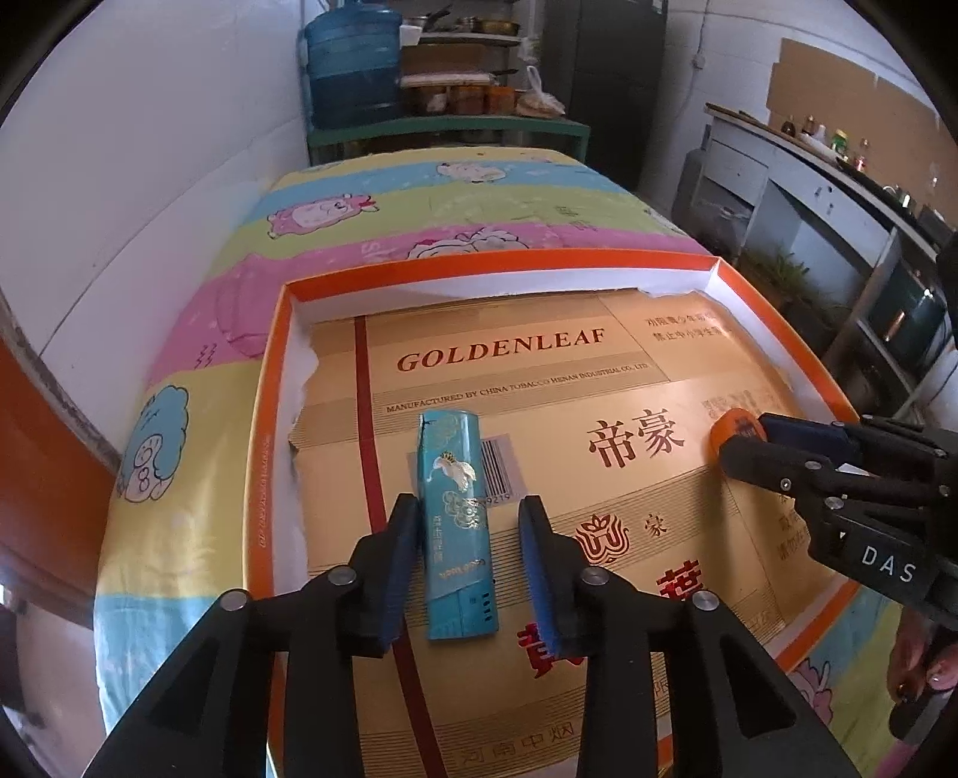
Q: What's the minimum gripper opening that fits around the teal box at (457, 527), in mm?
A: 20 millimetres
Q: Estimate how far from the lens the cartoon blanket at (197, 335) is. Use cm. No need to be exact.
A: 19 centimetres
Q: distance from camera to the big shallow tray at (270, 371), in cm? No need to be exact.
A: 13 centimetres
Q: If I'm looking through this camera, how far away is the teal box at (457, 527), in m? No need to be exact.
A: 0.11 metres
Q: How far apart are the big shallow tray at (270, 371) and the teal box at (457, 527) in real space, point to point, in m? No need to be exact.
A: 0.10 metres
